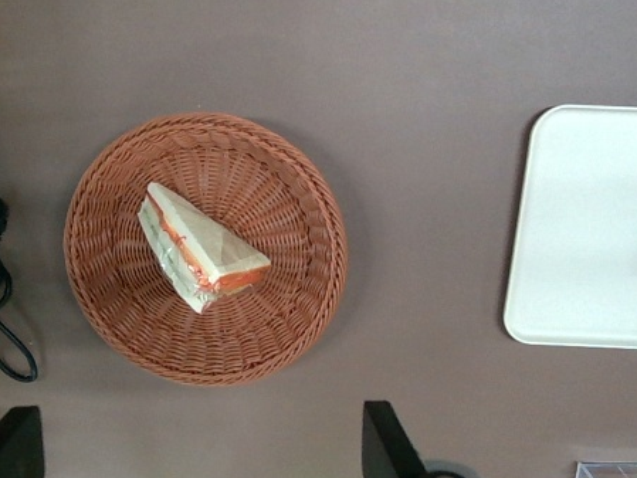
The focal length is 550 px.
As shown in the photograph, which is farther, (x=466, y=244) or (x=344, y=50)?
(x=466, y=244)

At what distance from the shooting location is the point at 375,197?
0.604 m

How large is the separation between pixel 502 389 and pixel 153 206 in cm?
45.6

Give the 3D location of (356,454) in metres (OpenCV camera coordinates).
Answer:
(0.046, 0.267, 0.692)

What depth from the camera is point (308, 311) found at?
594 millimetres

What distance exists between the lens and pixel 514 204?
611 mm

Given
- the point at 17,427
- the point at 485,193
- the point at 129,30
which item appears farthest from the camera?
the point at 485,193

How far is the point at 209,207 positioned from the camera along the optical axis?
58.7 centimetres

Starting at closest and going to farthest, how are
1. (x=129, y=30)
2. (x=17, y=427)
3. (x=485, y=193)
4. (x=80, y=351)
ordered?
(x=17, y=427), (x=129, y=30), (x=485, y=193), (x=80, y=351)

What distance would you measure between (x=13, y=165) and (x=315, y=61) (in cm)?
35.0

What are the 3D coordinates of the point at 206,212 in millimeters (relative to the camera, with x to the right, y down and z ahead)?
(-121, -29, 583)

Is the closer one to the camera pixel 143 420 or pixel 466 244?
pixel 466 244

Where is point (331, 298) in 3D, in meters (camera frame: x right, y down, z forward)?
(0.012, 0.061, 0.573)

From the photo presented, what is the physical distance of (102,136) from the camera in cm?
57.7

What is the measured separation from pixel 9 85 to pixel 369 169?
397mm

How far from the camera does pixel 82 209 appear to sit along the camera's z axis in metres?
0.547

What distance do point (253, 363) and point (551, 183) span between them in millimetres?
374

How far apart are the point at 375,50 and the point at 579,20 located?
0.203 meters

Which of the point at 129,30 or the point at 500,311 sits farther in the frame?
the point at 500,311

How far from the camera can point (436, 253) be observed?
624 mm

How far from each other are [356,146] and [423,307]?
19.9 cm

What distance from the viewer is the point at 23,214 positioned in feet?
1.962

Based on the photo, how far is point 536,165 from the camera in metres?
0.597
